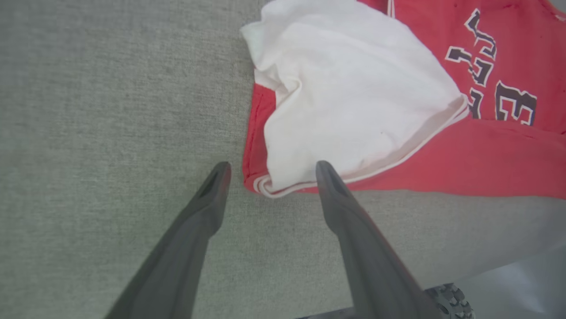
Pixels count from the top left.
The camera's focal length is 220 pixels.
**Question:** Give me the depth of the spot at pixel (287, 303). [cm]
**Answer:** around 15 centimeters

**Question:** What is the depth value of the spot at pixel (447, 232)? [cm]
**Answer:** around 20 centimeters

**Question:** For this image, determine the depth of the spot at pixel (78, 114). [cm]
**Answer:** around 11 centimeters

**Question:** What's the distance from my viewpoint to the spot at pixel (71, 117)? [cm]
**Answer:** around 11 centimeters

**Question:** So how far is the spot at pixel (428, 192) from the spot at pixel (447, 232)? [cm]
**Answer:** around 5 centimeters

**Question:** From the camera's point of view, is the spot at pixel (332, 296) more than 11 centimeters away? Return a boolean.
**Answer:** true

